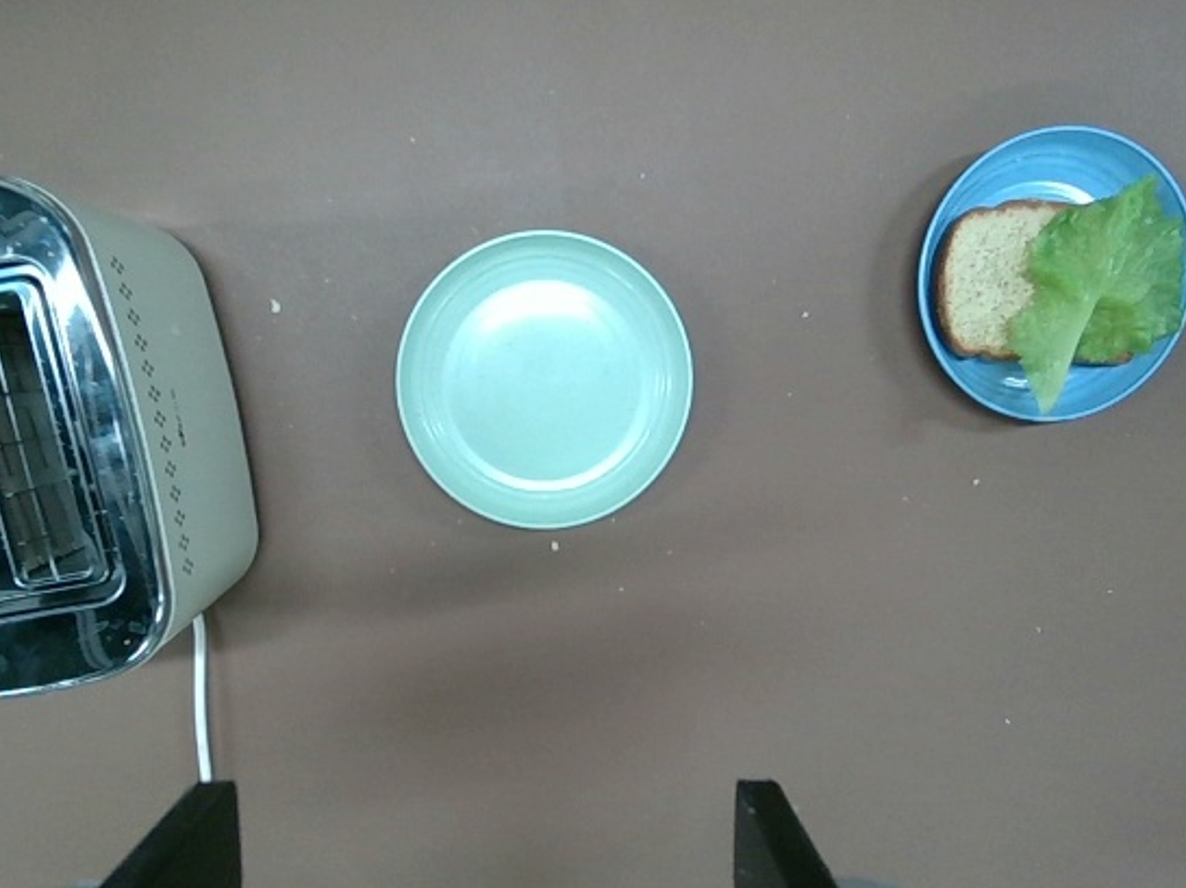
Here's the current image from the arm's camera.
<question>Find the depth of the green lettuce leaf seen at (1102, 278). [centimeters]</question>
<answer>55.1 centimeters</answer>
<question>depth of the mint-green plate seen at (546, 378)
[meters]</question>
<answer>0.580 meters</answer>
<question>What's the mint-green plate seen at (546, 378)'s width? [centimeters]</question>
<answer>20.0 centimeters</answer>
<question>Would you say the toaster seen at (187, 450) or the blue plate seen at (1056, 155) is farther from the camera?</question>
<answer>the blue plate</answer>
